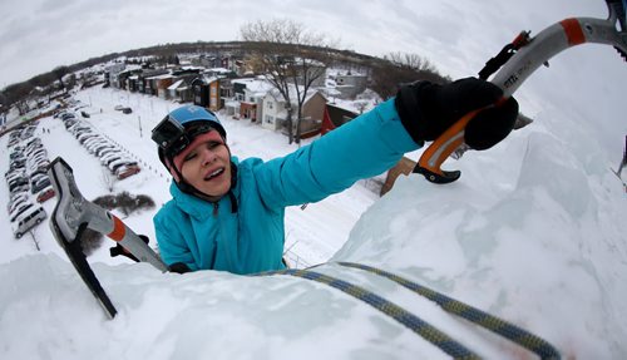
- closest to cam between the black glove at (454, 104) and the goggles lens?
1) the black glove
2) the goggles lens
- 1
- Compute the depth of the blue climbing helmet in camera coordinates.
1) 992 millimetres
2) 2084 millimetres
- 1
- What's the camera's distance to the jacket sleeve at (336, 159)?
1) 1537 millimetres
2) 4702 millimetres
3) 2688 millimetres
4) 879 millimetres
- 4
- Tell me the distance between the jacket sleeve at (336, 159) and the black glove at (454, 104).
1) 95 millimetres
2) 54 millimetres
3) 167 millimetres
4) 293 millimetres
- 4
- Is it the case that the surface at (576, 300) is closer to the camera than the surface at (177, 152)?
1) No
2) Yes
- 2
